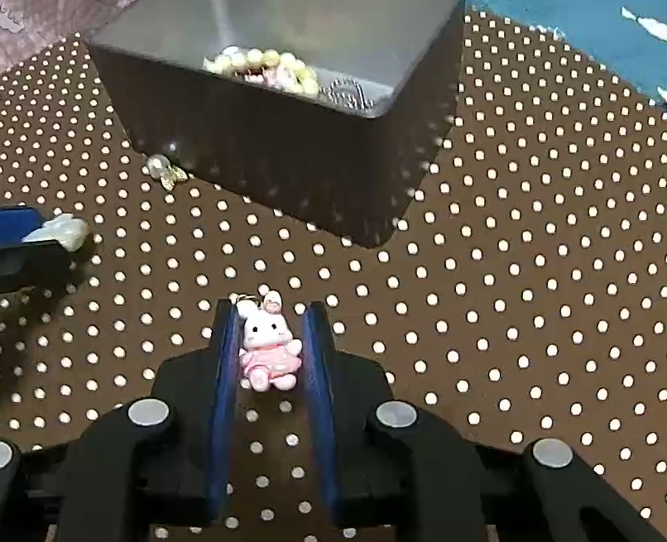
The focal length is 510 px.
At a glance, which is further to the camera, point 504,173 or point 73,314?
point 504,173

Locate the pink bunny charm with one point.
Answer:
[266,352]

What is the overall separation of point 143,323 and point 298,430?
75mm

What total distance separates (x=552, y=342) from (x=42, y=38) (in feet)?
2.986

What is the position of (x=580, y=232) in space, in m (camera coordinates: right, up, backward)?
(0.104, 0.012, -0.197)

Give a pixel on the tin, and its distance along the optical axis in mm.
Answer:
[294, 115], 159 mm

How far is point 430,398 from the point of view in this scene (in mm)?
169

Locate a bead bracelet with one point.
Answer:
(265, 63)

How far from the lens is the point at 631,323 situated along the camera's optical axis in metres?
0.173

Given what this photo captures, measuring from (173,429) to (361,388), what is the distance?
33 mm

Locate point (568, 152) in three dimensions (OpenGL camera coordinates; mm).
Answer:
(113, 51, -220)

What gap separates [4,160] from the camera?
0.819 feet

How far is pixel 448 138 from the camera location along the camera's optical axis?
23.1 centimetres

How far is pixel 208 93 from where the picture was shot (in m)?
0.172

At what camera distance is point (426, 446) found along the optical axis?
71 millimetres

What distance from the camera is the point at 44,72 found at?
0.970ft

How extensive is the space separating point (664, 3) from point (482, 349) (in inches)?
40.35

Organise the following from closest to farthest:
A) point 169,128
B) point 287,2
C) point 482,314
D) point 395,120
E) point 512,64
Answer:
point 395,120 → point 482,314 → point 169,128 → point 287,2 → point 512,64

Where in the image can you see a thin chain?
[352,96]

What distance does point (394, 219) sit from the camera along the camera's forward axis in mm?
200
